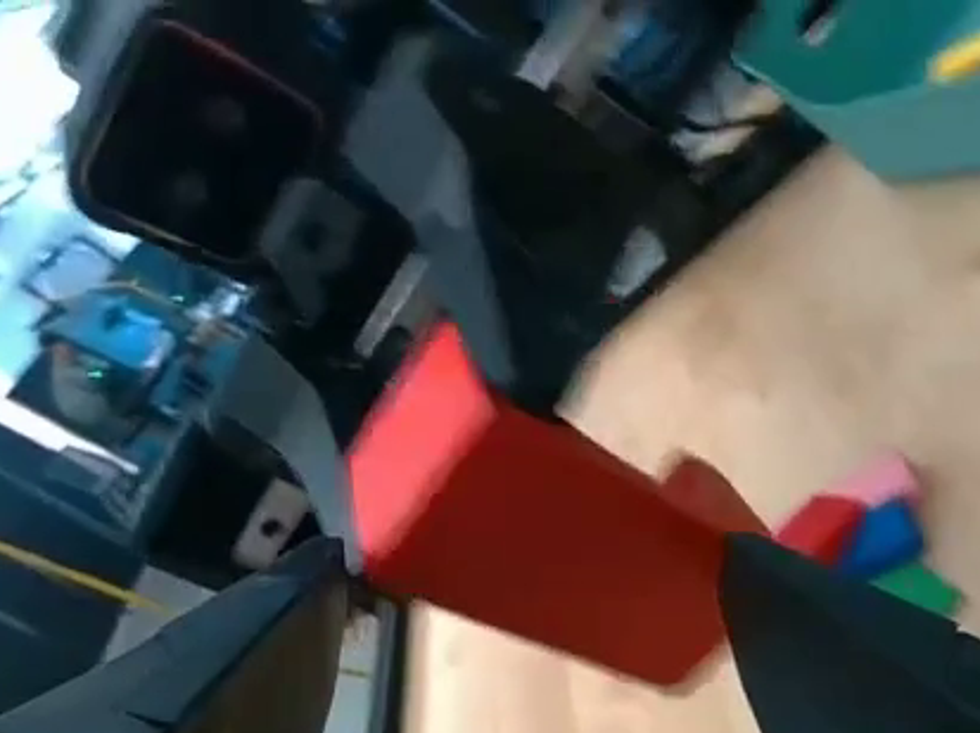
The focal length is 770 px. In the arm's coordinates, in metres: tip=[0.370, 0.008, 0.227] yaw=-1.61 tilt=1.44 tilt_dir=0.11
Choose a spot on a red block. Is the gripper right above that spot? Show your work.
Red block: pixel (523, 532)
Where the gripper would land: (544, 568)
Offset right in the image ≈ 0.004 m
Offset up in the image ≈ -0.003 m
Image right, in the arm's axes = (cos(yaw), sin(yaw)) = (cos(-1.61), sin(-1.61)) = (-0.039, -0.999)
Image up, in the arm's axes = (-sin(yaw), cos(yaw)) = (0.999, -0.039)
Move = offset right × image right + offset up × image up = 0.004 × (-0.039, -0.999) + (-0.003) × (0.999, -0.039) = (-0.003, -0.004) m
Goal = tip + move = (0.370, 0.008) + (-0.003, -0.004) = (0.367, 0.004) m
Distance to move = √((-0.003)² + (-0.004)²) = 0.005 m
Lined up (within 0.02 m)? 0.005 < 0.02, so yes
